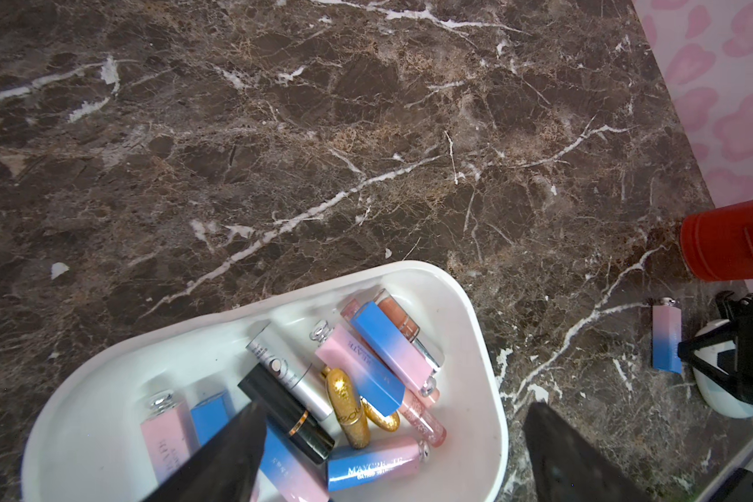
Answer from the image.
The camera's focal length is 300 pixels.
Ignoring sideways offset, the loose lipstick @ 666,340 is ahead of the fingertips along the tool axis by 201 mm.
The horizontal offset in the image from the tool tip to the loose lipstick @ 666,340 is 317 mm to the right.
